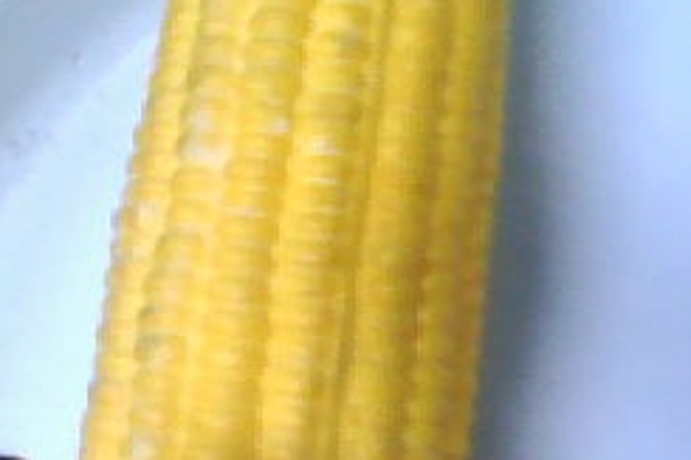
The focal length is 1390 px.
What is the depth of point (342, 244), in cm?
16.4
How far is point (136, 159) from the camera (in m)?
0.176
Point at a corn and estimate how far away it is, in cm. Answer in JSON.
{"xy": [289, 340], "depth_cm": 16.1}
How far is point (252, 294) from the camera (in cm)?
16.2
